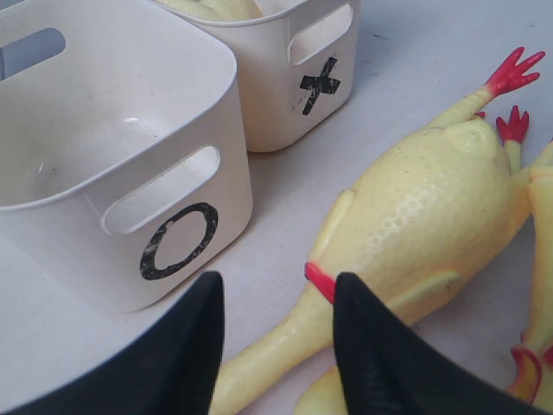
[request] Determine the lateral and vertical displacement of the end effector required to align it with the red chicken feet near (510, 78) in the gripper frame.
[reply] 16.1 centimetres right, 3.9 centimetres up
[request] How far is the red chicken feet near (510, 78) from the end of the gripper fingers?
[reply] 26.4 centimetres
